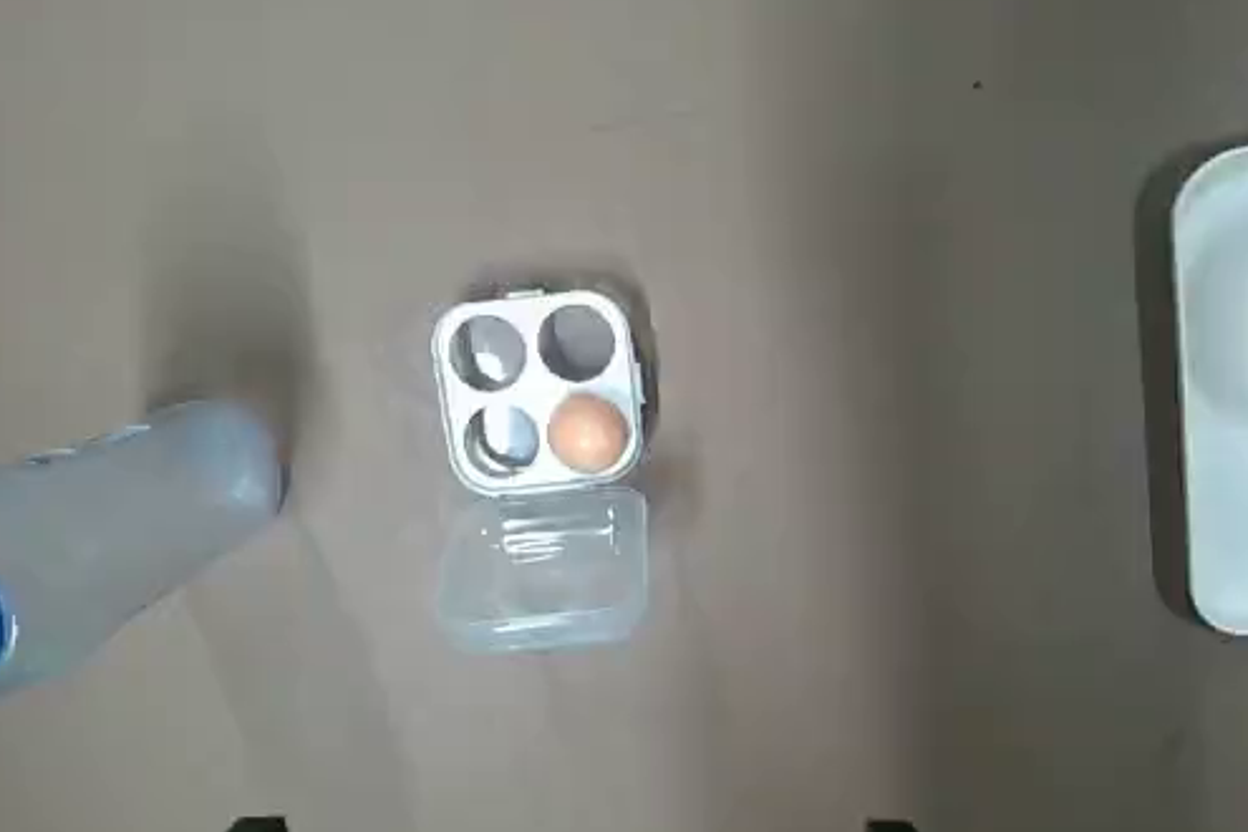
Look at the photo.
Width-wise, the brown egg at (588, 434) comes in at 3.8 cm.
